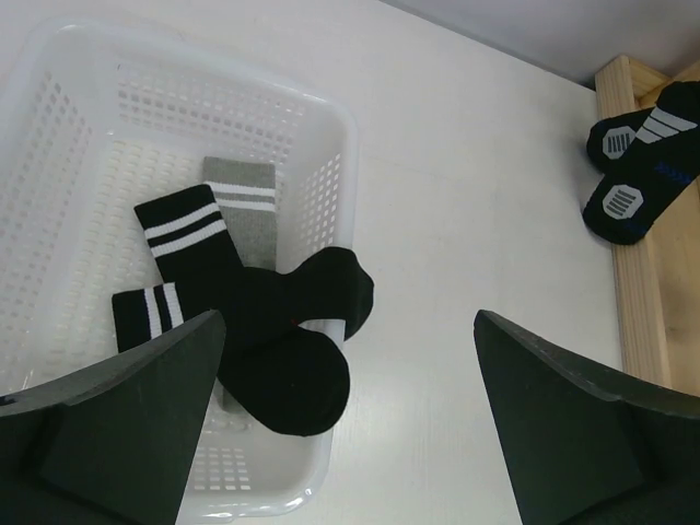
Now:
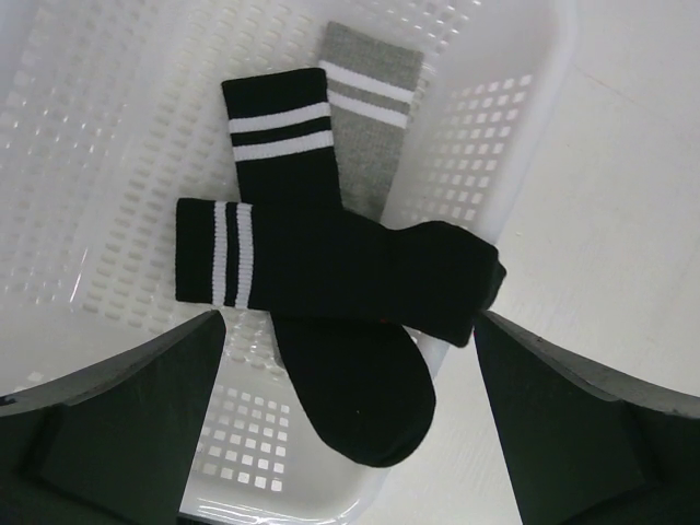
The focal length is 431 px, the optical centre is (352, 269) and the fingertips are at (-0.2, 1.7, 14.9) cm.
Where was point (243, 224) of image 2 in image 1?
[170, 297]
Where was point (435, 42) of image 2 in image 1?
[279, 156]
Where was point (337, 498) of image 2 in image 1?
[299, 476]
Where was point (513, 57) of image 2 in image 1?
[326, 148]
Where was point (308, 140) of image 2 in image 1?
[208, 229]
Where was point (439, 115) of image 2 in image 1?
[296, 199]
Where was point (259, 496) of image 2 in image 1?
[233, 495]
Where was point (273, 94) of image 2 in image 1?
[175, 206]
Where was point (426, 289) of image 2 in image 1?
[317, 291]
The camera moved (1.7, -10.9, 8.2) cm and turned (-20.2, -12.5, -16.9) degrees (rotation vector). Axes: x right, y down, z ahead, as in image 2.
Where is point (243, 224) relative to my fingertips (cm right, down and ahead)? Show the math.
Match in image 1: (170, 297)
Lens distortion: small
With the camera's turn undone = (170, 297) rotated by (20.2, 12.5, 16.9) degrees = (288, 105)
Disparity in y = 105 − 224 = -119 px
Pixels from centre = 105 − 269 = -164 px
Depth = (focal length × move down − pixels from centre × move ahead) ÷ disparity = (431 × (-10.9) − (-164) × 8.2) ÷ (-119) = (-4697.9 − (-1344.8)) ÷ (-119) = -3353.1 ÷ (-119) = 28.2 cm
Right of the camera = (x − centre x) × depth ÷ focal length = (243 − 352) × 28.2 ÷ 431 = -7.1 cm
Down from the camera = (y − centre y) × depth ÷ focal length = (224 − 269) × 28.2 ÷ 431 = -2.9 cm
From the fingertips = (right, down, depth) − fingertips = (-7.1, -2.9, 28.2) − (-0.2, 1.7, 14.9) = (-6.9, -4.6, 13.3) cm
Between the fingers? no
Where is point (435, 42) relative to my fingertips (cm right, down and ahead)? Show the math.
Match in image 1: (279, 156)
Lens distortion: small
With the camera's turn undone = (279, 156) rotated by (20.2, 12.5, 16.9) degrees = (436, -34)
Disparity in y = -34 − 42 = -76 px
Pixels from centre = -34 − 269 = -303 px
Depth = (focal length × move down − pixels from centre × move ahead) ÷ disparity = (431 × (-10.9) − (-303) × 8.2) ÷ (-76) = (-4697.9 − (-2484.6)) ÷ (-76) = -2213.3 ÷ (-76) = 29.1 cm
Right of the camera ≈ 5.7 cm
Down from the camera ≈ -15.5 cm
From the fingertips = (right, down, depth) − fingertips = (5.7, -15.5, 29.1) − (-0.2, 1.7, 14.9) = (5.9, -17.2, 14.2) cm
Between the fingers? no
